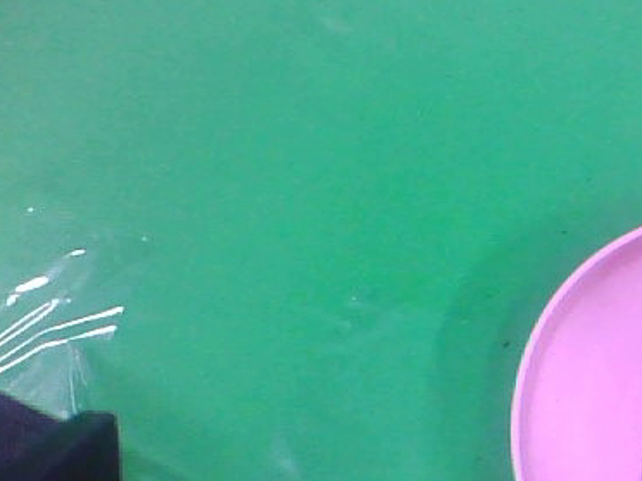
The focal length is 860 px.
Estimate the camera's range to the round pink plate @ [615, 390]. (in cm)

Approximately 35 cm.

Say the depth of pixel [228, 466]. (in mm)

352 mm or so.

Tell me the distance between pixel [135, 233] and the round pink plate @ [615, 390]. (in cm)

Best guess: 22 cm.

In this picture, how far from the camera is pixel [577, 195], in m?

Maybe 0.39 m.

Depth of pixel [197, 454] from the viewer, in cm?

It's roughly 35 cm from the lens.

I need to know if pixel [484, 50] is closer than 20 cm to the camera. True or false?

false

